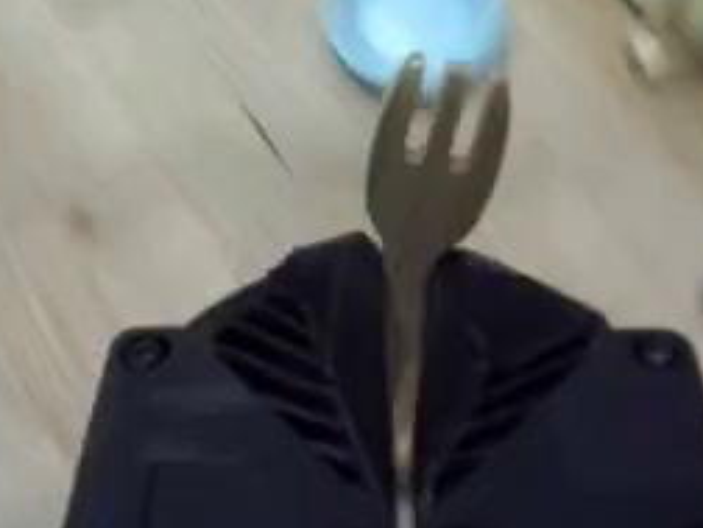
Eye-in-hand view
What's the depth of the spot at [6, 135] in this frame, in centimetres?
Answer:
44.6 cm
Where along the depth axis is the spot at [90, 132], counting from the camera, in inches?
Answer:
17.5 in
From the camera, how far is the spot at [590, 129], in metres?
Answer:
0.430 m
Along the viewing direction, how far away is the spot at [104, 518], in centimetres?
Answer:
12.6 cm
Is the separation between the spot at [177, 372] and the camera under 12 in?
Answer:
yep
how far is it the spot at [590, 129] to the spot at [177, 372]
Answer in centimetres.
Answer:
31.7 cm
